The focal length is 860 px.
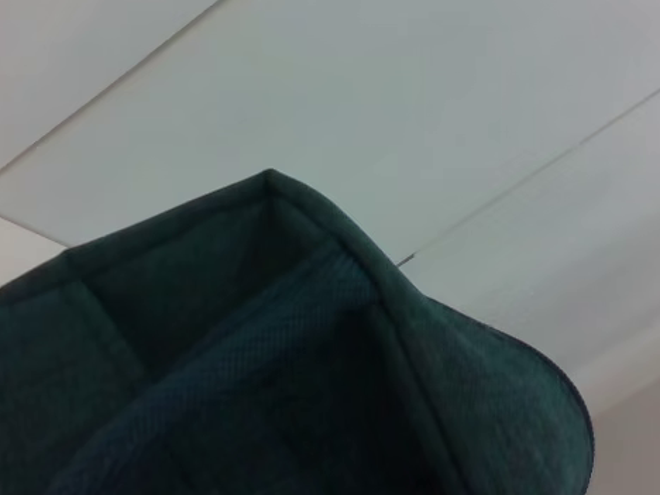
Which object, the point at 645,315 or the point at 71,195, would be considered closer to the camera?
the point at 71,195

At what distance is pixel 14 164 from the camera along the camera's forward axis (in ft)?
1.483

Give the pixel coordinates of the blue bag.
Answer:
[223,398]

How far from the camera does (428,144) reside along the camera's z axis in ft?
2.023

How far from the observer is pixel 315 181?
0.590 metres

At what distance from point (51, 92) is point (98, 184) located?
0.273 ft

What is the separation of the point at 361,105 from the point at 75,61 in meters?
0.193

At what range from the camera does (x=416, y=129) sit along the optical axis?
1.944 feet

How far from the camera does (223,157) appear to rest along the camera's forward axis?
0.525 meters

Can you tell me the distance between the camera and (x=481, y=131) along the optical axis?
634 millimetres

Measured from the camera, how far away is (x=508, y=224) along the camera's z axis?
2.594 feet

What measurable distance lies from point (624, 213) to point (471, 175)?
0.909 ft

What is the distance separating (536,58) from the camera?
0.585 meters

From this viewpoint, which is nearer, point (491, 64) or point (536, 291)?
point (491, 64)

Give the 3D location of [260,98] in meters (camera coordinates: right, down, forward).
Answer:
(-0.040, -0.087, 0.495)

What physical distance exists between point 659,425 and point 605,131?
110.4cm

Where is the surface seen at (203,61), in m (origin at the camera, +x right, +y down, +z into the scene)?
(-0.067, -0.099, 0.450)

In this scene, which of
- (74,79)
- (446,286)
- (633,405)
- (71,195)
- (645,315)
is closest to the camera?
(74,79)
